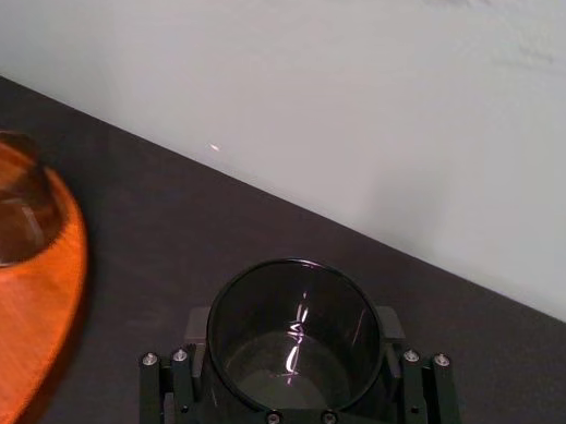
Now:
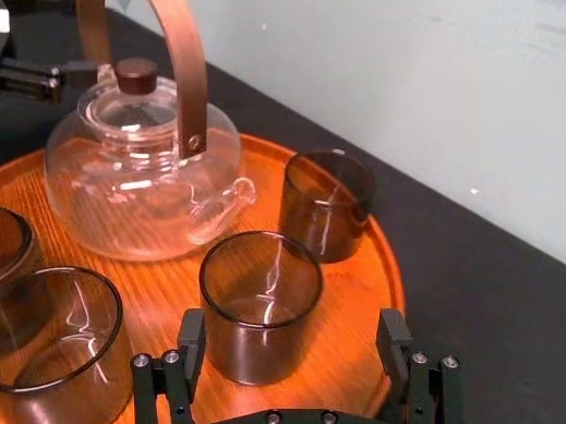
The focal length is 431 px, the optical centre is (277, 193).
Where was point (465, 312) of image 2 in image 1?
[173, 286]
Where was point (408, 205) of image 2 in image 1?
[141, 177]
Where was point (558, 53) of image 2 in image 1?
out of view
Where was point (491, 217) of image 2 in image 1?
[236, 173]
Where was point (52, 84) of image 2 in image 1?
out of view
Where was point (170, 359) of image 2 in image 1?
on the gripper
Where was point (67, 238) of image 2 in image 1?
out of view
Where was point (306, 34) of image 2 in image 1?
out of view
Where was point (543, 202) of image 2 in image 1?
[271, 149]
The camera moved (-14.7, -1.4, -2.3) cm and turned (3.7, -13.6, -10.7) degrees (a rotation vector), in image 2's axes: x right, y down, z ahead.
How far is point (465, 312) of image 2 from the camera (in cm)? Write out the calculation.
Match in image 1: (173, 286)
Lens distortion: small
Corrected for the turn = (173, 286) rotated by (-3.7, 13.6, 10.7) degrees = (258, 301)
Parallax in x = 258 - 465 = -207 px
Pixels from centre = 258 - 277 = -19 px
Depth = (focal length · move right - pixels from centre · move ahead) / parallax = (431 · (-14.7) - (-19) · (-2.3)) / (-207) = (-6335.7 - 43.7) / (-207) = -6379.4 / (-207) = 30.8 cm
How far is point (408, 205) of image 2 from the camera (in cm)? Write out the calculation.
Match in image 1: (141, 177)
Lens distortion: small
Corrected for the turn = (141, 177) rotated by (-3.7, 13.6, 10.7) degrees = (250, 190)
Parallax in x = 250 - 408 = -158 px
Pixels from centre = 250 - 277 = -27 px
Depth = (focal length · move right - pixels from centre · move ahead) / parallax = (431 · (-14.7) - (-27) · (-2.3)) / (-158) = (-6335.7 - 62.1) / (-158) = -6397.8 / (-158) = 40.5 cm
